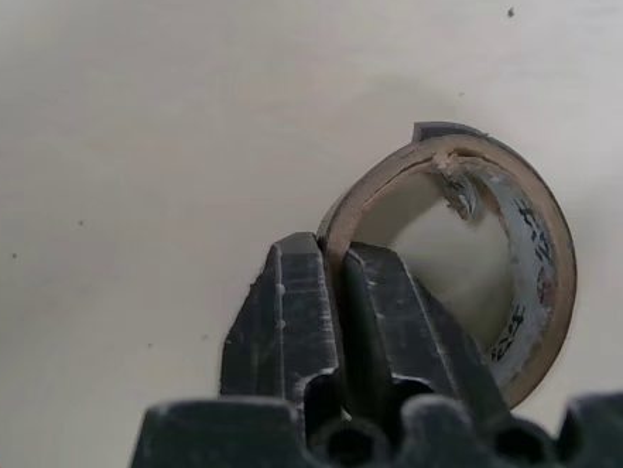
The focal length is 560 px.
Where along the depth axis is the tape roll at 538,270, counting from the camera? About 0.113 meters.
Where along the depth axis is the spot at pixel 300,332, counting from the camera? About 0.071 meters.
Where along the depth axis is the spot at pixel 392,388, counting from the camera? About 0.064 meters.
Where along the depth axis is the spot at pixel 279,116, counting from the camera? About 0.114 meters.
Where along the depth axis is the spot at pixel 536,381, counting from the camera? About 0.108 meters.
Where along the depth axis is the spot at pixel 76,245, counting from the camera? About 0.111 meters.
